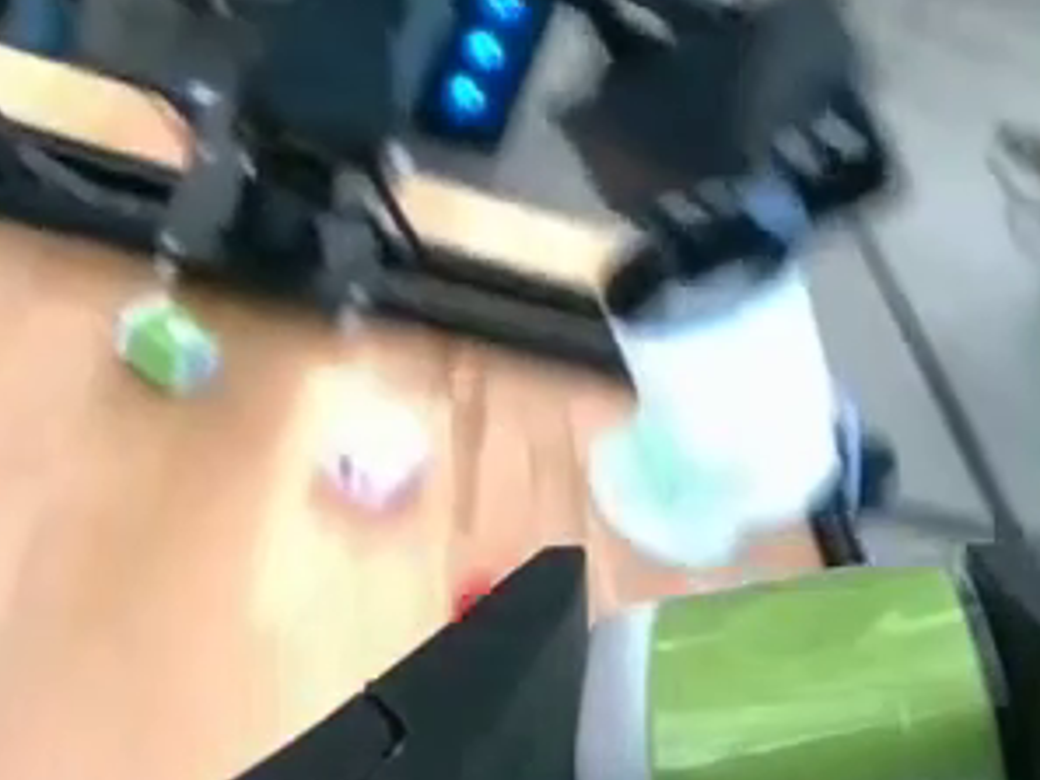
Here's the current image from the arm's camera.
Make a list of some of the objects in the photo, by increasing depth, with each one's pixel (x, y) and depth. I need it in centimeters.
- green and white cube: [159, 341]; 58.6 cm
- pink and white object: [376, 456]; 59.5 cm

